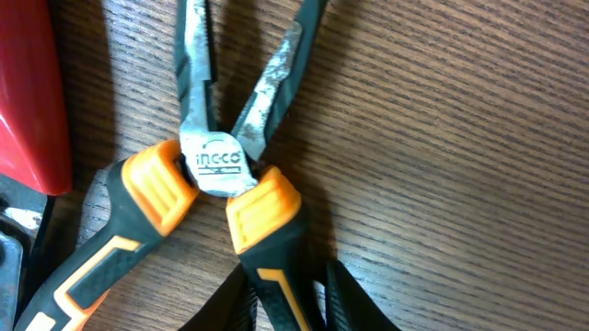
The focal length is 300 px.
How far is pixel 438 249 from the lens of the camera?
9.7cm

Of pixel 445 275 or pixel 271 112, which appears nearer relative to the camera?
pixel 271 112

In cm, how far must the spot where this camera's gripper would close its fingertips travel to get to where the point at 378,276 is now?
3.0

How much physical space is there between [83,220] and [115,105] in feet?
0.125

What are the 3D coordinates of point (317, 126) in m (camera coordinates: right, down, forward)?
(0.007, -0.011, 0.084)

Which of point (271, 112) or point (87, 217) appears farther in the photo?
point (87, 217)

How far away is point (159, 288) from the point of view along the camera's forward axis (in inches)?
3.87

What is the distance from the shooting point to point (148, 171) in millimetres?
69

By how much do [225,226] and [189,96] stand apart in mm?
43

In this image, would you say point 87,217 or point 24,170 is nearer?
point 24,170

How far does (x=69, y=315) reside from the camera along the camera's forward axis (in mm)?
77

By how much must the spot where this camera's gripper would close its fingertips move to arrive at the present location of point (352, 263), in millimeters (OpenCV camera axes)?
(20, -3, 2)

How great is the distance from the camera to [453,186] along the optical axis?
0.296 ft

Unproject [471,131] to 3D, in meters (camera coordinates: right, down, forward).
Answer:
(0.052, -0.009, 0.086)

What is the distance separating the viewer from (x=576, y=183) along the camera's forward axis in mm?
91

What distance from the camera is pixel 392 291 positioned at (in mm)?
101

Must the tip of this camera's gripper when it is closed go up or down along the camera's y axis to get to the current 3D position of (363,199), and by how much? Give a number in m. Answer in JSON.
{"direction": "up", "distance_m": 0.024}

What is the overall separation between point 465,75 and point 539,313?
0.090 m

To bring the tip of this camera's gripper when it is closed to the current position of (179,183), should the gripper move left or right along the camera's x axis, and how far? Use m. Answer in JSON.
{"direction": "left", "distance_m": 0.026}

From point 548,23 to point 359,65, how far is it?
0.166 ft

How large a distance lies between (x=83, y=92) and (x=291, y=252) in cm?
7.0

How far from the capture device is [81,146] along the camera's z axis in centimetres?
8.4

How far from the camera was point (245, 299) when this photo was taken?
0.074m

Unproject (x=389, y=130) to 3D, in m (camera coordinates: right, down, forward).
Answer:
(0.028, -0.010, 0.085)
